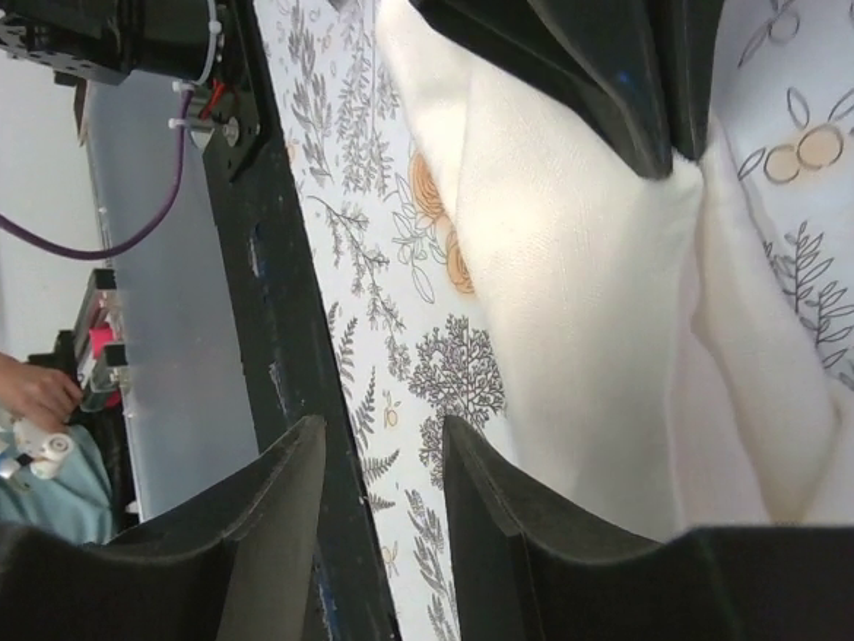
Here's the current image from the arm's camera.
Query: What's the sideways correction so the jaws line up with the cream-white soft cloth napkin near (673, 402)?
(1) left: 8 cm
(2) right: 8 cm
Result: 2
